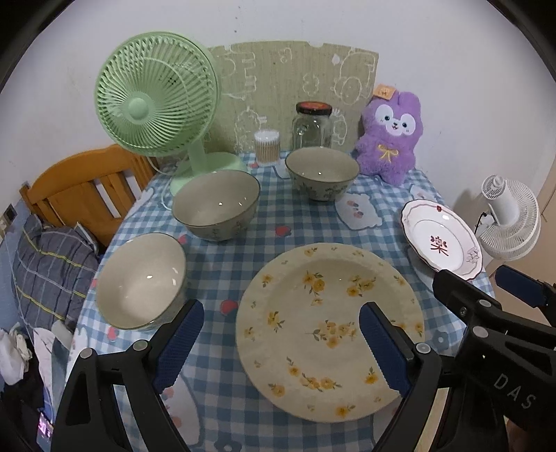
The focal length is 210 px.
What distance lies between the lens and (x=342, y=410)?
0.141 meters

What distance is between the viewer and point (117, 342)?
204 mm

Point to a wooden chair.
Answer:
(83, 188)

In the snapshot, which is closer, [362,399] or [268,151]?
[362,399]

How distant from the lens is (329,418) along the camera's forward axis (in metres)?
0.137

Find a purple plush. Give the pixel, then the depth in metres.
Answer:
[391,136], 0.352 metres

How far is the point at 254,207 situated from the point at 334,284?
14.0 centimetres

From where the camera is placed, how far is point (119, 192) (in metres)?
0.531

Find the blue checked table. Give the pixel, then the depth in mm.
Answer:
(299, 223), 338 mm

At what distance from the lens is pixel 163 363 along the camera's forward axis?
6.2cm

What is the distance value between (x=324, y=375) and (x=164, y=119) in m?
0.367

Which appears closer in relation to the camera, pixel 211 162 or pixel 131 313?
pixel 131 313

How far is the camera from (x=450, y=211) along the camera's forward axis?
0.315m

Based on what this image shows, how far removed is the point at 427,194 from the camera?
0.379 metres

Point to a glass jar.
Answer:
(313, 125)

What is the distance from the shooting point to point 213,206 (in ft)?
1.055

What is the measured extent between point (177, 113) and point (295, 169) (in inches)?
8.39

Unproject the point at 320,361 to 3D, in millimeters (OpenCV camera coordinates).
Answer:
(42, 125, 198)

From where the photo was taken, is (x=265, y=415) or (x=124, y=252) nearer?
(x=265, y=415)

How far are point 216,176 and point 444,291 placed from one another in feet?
1.073

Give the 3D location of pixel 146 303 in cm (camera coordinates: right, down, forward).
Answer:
(-16.8, 7.5, 22.2)

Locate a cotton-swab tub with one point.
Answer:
[267, 147]

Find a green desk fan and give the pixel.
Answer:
[156,97]
